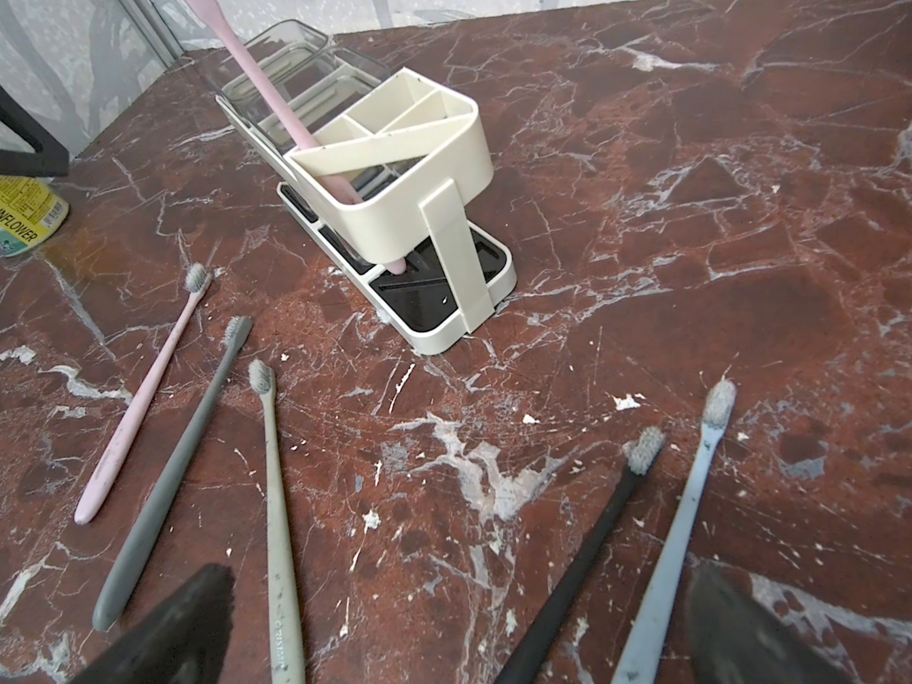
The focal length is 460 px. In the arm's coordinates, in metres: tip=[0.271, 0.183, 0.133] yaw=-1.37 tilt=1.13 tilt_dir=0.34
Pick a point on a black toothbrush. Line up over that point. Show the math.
Black toothbrush: pixel (566, 583)
Where the gripper would land: (535, 639)
Error right in the picture ≈ 0.015 m
Error up in the picture ≈ 0.019 m
Picture right, in the arm's axes = (cos(yaw), sin(yaw)) = (cos(-1.37), sin(-1.37)) = (0.199, -0.980)
Picture up, in the arm's axes = (-sin(yaw), cos(yaw)) = (0.980, 0.199)
Move = error right * picture right + error up * picture up = 0.015 * (0.199, -0.980) + 0.019 * (0.980, 0.199) = (0.022, -0.011) m
New position = tip + move = (0.271, 0.183) + (0.022, -0.011) = (0.293, 0.172) m
Length of the move = sqrt(0.022^2 + (-0.011)^2) = 0.025 m
Lined up before moving (within 0.02 m)? 0.025 >= 0.02, so no
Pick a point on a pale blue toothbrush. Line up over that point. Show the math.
Pale blue toothbrush: pixel (673, 547)
Where the gripper would land: (535, 639)
Error right in the picture ≈ 0.061 m
Error up in the picture ≈ 0.030 m
Picture right, in the arm's axes = (cos(yaw), sin(yaw)) = (cos(-1.37), sin(-1.37)) = (0.199, -0.980)
Picture up, in the arm's axes = (-sin(yaw), cos(yaw)) = (0.980, 0.199)
Move = error right * picture right + error up * picture up = 0.061 * (0.199, -0.980) + 0.030 * (0.980, 0.199) = (0.042, -0.054) m
New position = tip + move = (0.271, 0.183) + (0.042, -0.054) = (0.313, 0.129) m
Length of the move = sqrt(0.042^2 + (-0.054)^2) = 0.068 m
Lined up before moving (within 0.02 m)? 0.068 >= 0.02, so no
